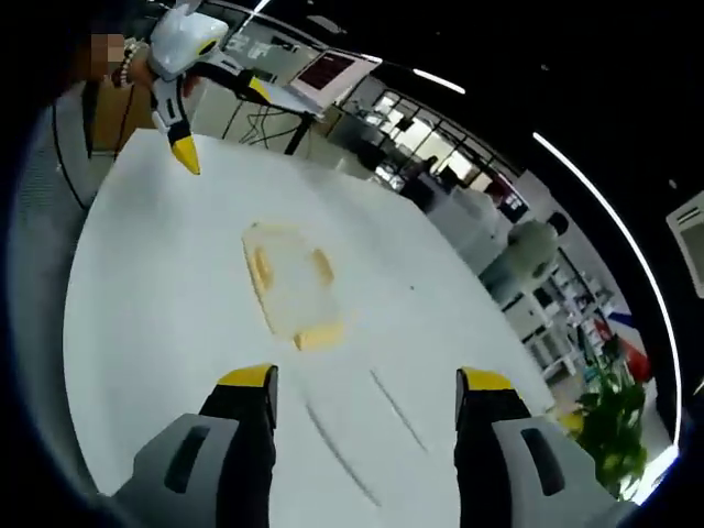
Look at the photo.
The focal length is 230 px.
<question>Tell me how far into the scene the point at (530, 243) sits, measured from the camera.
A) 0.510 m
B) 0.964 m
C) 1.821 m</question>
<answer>C</answer>
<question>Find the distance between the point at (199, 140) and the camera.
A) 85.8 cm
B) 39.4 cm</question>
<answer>B</answer>
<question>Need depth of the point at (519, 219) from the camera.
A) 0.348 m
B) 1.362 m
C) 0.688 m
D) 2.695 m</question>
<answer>D</answer>
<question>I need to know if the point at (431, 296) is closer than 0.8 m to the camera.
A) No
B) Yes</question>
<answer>B</answer>
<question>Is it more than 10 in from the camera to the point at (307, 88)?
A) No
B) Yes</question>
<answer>B</answer>
